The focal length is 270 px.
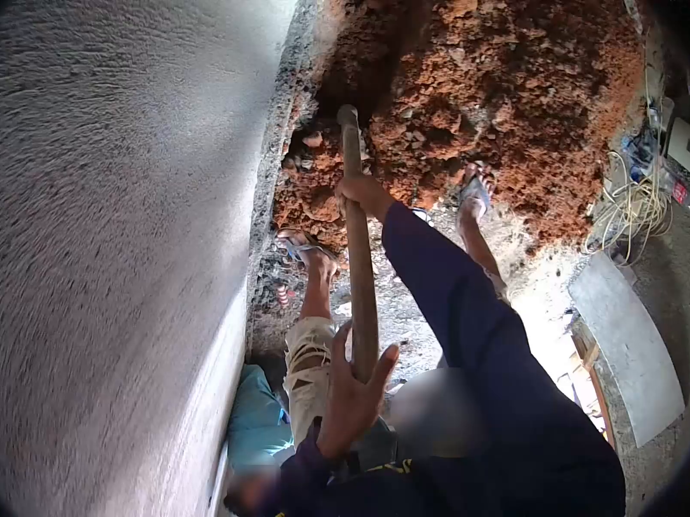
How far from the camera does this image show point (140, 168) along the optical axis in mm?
166

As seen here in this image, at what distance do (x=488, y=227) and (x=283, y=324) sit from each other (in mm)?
948

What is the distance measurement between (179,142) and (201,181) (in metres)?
0.091

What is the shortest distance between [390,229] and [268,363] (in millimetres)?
1196

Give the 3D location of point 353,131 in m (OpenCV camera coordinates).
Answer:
(0.023, -0.306, 0.588)

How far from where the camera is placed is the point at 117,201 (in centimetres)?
14.9

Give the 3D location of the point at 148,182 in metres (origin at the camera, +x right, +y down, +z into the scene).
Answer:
(-0.178, -0.070, 0.187)

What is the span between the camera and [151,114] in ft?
0.497

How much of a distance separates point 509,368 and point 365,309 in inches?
7.65

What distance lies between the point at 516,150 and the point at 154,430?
103.5 centimetres

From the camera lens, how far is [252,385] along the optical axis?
109.8 centimetres

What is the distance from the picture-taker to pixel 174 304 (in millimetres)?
307

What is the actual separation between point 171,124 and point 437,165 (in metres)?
0.666

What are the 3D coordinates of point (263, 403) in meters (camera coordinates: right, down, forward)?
(-0.369, 0.682, 1.066)

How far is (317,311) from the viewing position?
2.428 ft

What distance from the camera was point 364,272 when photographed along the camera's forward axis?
37.4 centimetres

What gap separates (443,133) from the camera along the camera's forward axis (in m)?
0.673

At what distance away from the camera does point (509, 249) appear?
0.912 metres
